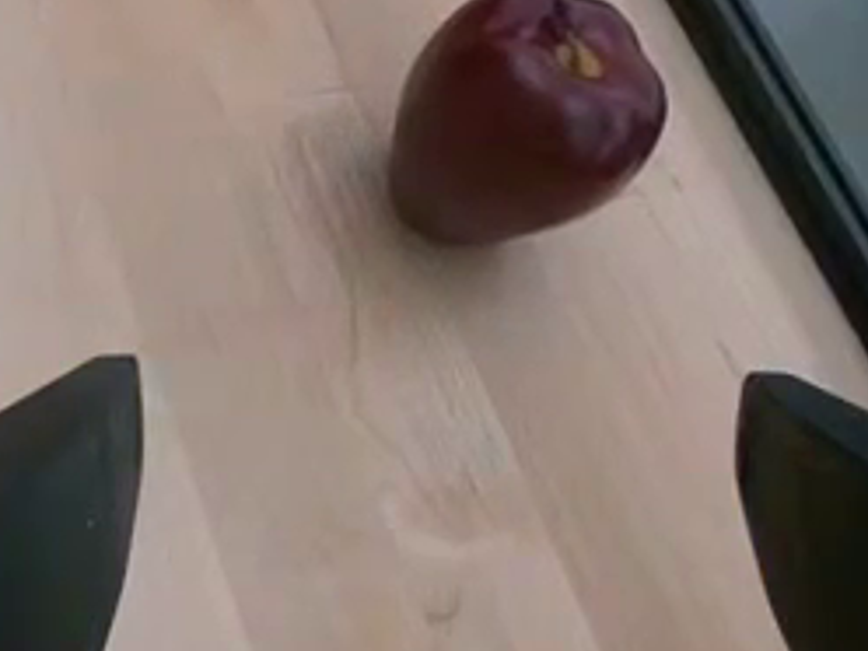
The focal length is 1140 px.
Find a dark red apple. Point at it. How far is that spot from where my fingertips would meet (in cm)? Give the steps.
Where the fingertips would meet: pixel (462, 403), depth ≈ 10.9 cm
Dark red apple: pixel (530, 120), depth ≈ 29.9 cm
Ahead = object depth - fingertip depth = 29.9 - 10.9 = 19.0 cm
Right of the fingertips ≈ 3.6 cm
Down from the fingertips ≈ -4.2 cm
Straight-line distance = √(ahead² + right² + down²) = √(19.0² + 3.6² + (-4.2)²) = 19.8 cm
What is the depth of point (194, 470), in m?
0.29
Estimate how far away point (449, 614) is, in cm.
29.9
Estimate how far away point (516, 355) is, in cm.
34.7
